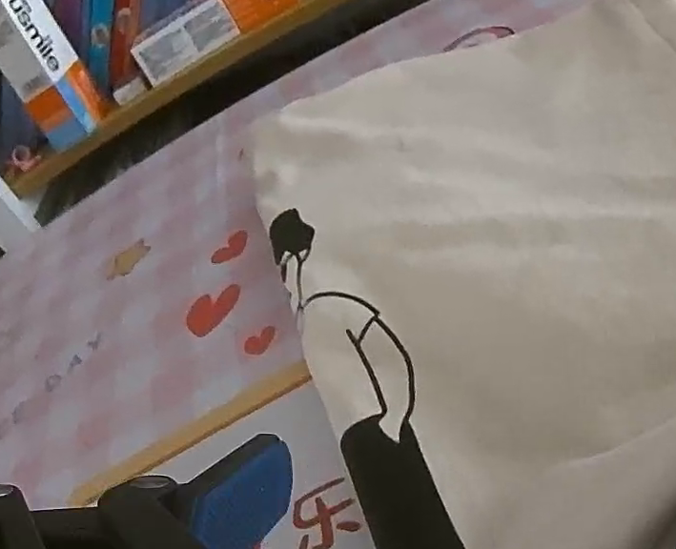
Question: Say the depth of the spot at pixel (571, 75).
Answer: 12.3 inches

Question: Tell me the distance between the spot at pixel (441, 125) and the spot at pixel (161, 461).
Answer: 7.8 inches

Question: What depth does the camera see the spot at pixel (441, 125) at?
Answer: 12.8 inches

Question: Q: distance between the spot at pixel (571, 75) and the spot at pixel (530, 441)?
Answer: 7.6 inches

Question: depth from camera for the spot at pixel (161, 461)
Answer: 11.7 inches

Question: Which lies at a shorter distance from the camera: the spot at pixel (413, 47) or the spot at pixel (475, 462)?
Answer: the spot at pixel (475, 462)

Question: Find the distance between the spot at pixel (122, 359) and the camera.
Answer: 14.6 inches

